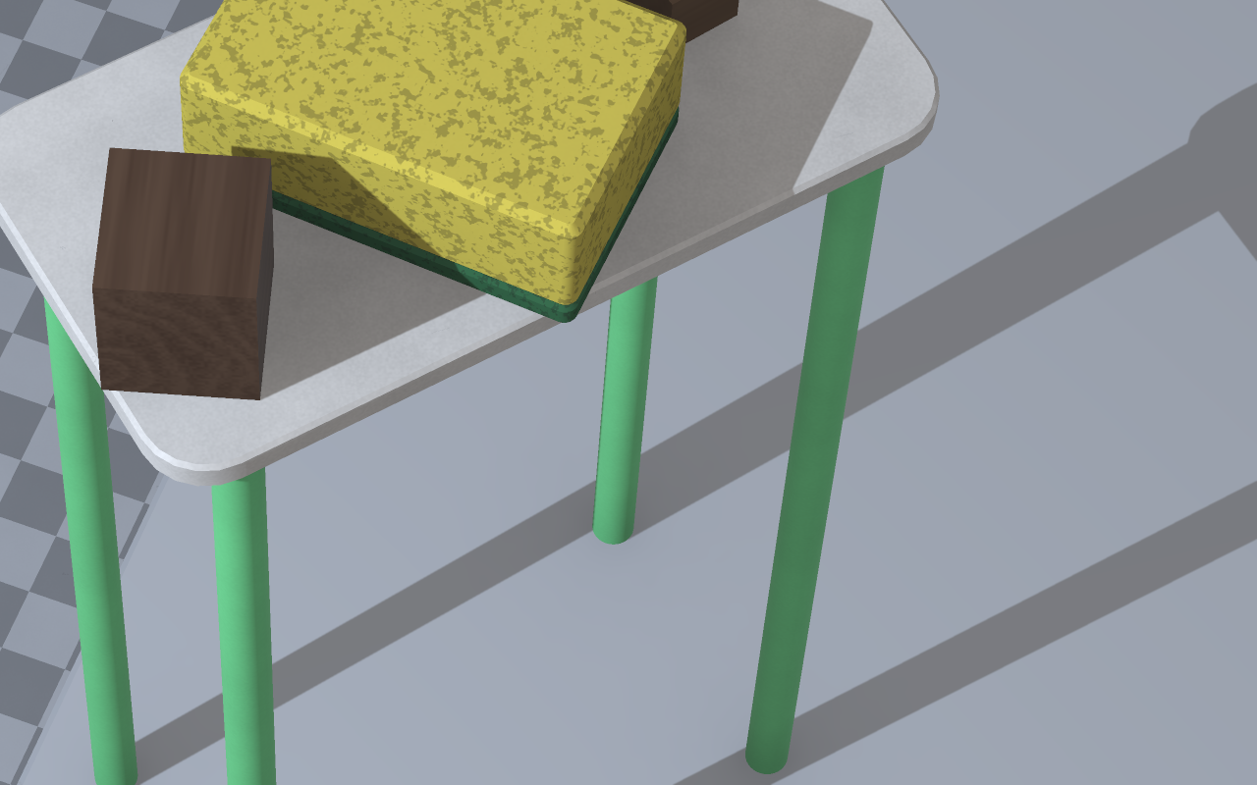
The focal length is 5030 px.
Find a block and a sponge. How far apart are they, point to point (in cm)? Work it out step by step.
Block: at (184, 274), depth ≈ 97.2 cm
Sponge: at (448, 127), depth ≈ 99.7 cm
Offset in the image plane ≈ 5.8 cm
Depth offset = 99.7 - 97.2 = 2.5 cm
Distance = √(offset in the image plane² + depth offset²) = √(5.8² + 2.5²) = 6.3 cm
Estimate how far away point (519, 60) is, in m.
1.006
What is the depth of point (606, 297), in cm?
102.6
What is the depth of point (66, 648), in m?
2.140
